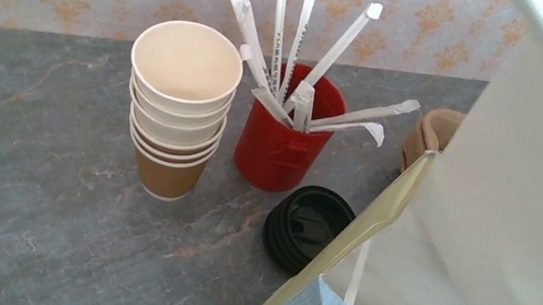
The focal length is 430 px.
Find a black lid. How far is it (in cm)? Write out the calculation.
Location: (314, 214)
Opposite edges: (270, 255), (334, 194)
Size in the image = sqrt((334 - 270)^2 + (255 - 194)^2) = 88 px
Physical size: about 9.6 cm
Depth = focal length * physical size / size in the image = 430 * 9.6 / 88 = 46.9 cm
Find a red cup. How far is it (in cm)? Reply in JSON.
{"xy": [275, 154], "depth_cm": 44.7}
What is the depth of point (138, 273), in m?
0.434
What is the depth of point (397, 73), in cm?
67.8
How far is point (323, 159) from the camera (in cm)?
55.8
